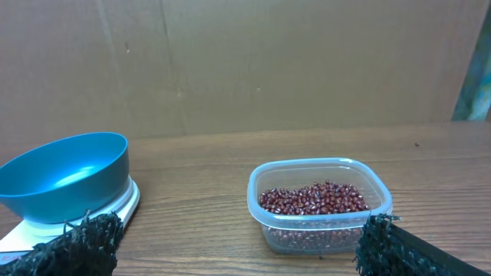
Q: Report the distance the blue bowl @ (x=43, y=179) lies ahead of the fingertips along the gripper's heading.
(A) 0.518 metres (B) 0.120 metres (C) 1.076 metres (D) 0.249 metres
A: D
Q: How far ahead of your fingertips is the white scale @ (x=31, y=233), counting only the way the gripper faces?
(A) 0.301 metres (B) 0.976 metres (C) 0.542 metres (D) 0.167 metres
A: D
Q: Could you tell me the side and height adjustment to line the gripper up with the white scale?
(A) 0.278 metres left; 0.178 metres down (B) 0.278 metres right; 0.178 metres down (C) 0.278 metres right; 0.178 metres up (D) 0.278 metres left; 0.178 metres up
A: A
Q: Is the blue bowl sitting left or right of the fingertips?
(A) left (B) right
A: A
